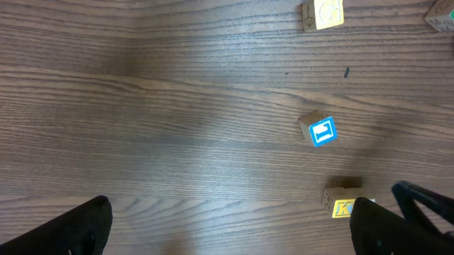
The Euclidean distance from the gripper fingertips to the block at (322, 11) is 0.226 m.
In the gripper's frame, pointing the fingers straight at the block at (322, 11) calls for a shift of 0.096 m to the right and 0.076 m up.
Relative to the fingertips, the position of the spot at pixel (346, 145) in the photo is higher.
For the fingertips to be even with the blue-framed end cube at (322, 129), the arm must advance 0.175 m.
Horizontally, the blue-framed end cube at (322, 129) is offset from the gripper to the right.
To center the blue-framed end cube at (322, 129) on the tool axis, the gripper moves 0.113 m to the right and 0.051 m down.
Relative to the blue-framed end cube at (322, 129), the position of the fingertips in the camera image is lower.
